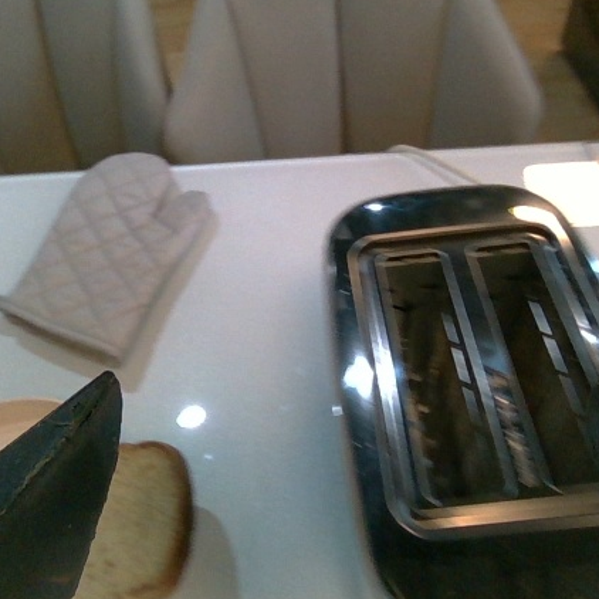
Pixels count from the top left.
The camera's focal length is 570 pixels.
the bread at pixel column 144, row 537 approach depth from the jaw tips	145 millimetres.
offset from gripper axis to the bread at pixel column 144, row 537	Left 111 millimetres / down 253 millimetres.
